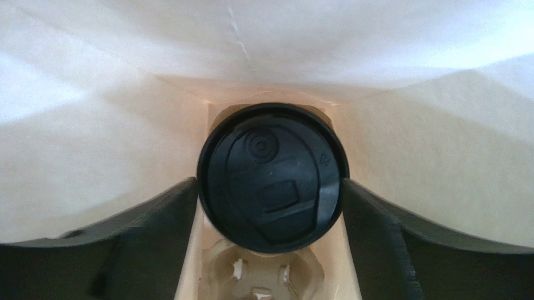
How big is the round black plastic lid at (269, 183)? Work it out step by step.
True size ≈ 8.1 cm
Edges: (255, 250), (287, 104)
Apparent size = √((287 − 255)² + (250 − 104)²) = 149 px
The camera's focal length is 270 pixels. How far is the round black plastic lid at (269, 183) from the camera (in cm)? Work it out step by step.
Depth = focal length × true size / apparent size = 270 × 8.1 / 149 = 14.7 cm
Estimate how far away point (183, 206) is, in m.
0.12
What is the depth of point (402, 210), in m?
0.10
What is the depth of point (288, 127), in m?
0.14
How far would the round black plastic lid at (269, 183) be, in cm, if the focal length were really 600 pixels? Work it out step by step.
Depth = focal length × true size / apparent size = 600 × 8.1 / 149 = 32.6 cm
